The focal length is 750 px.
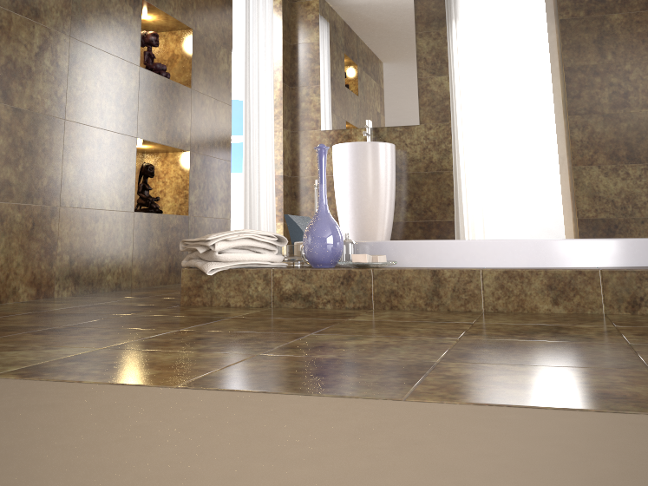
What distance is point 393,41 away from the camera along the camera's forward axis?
18.5 ft

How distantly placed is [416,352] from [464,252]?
105cm

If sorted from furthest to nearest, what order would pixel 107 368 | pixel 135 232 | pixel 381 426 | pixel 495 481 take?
pixel 135 232, pixel 107 368, pixel 381 426, pixel 495 481

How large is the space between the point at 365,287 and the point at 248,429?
61.3 inches

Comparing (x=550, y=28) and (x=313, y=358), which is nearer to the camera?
(x=313, y=358)

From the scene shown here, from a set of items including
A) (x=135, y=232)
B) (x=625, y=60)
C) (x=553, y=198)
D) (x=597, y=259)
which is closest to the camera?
(x=597, y=259)

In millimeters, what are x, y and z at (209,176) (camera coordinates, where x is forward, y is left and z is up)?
(4420, 674, 385)

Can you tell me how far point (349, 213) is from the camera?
5.35 meters

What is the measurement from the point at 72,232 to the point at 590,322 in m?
2.06

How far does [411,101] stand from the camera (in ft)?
18.4

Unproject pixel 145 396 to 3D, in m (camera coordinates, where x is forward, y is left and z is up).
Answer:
(1.09, 0.25, -0.20)

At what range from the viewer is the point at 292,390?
112 centimetres

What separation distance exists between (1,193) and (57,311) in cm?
56

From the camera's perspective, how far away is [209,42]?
439cm

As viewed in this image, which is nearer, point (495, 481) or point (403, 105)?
point (495, 481)

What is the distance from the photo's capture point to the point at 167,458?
0.79 meters

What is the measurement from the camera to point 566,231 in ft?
17.8

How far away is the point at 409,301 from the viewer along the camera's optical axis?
7.90 feet

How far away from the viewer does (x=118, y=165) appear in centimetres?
345

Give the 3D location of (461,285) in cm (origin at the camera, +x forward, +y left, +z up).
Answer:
(237, -41, -12)

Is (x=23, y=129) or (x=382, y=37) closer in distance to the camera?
(x=23, y=129)

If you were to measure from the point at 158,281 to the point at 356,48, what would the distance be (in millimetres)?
2752

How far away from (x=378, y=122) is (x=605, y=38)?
1.73 meters
